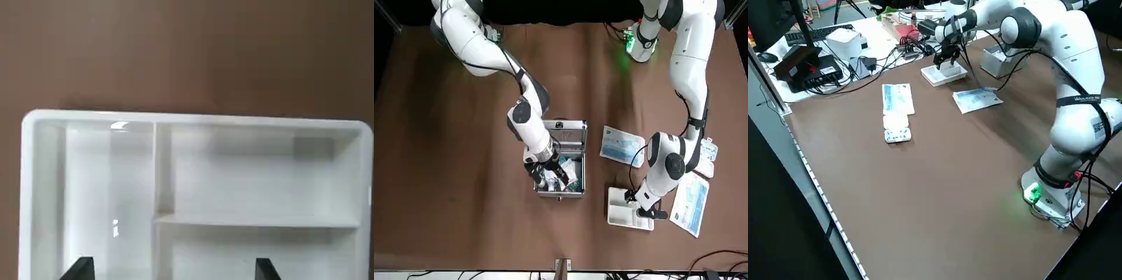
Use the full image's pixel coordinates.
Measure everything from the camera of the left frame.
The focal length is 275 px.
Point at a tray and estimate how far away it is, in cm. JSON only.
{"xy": [260, 226], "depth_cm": 21.0}
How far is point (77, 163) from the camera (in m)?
0.211
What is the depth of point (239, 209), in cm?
21.5
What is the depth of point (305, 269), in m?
0.217
